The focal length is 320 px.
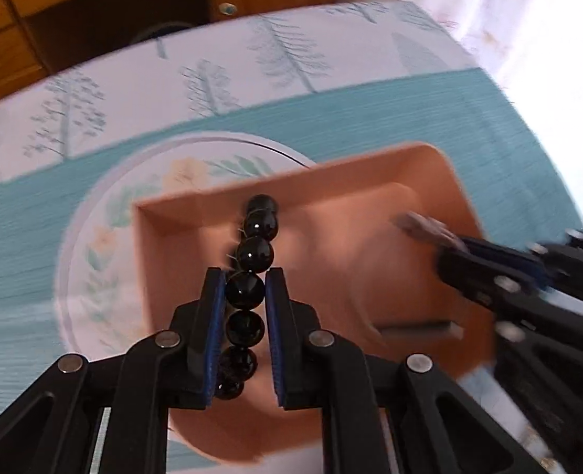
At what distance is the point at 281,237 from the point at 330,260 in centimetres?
3.3

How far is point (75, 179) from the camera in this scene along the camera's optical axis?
199mm

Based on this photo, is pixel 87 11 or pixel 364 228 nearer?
pixel 364 228

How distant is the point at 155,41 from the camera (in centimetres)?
25.6

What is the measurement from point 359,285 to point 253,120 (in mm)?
139

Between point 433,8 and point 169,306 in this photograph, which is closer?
point 169,306

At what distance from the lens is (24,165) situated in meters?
0.198

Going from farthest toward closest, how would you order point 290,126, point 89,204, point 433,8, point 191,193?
1. point 433,8
2. point 290,126
3. point 89,204
4. point 191,193

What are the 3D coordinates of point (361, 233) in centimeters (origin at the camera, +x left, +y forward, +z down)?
(-4.4, 20.0, -0.1)

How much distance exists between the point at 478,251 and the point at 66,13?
89.5 cm

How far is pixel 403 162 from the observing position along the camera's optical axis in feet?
0.627

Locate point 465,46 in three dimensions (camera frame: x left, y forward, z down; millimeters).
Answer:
(-306, 413, -296)

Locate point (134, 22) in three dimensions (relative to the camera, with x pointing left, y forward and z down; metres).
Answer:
(0.380, 0.601, -0.528)

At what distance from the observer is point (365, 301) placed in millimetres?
187

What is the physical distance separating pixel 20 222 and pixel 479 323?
12.70 inches

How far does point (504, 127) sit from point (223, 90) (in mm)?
266

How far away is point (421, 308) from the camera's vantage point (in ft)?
0.615

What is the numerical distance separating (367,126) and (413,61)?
0.111 m

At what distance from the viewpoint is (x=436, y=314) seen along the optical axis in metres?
0.186

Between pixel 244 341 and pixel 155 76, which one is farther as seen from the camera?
pixel 155 76

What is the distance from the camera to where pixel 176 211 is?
0.531 feet

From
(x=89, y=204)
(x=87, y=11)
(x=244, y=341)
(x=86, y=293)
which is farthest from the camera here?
(x=87, y=11)

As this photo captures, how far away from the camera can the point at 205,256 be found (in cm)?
18.6
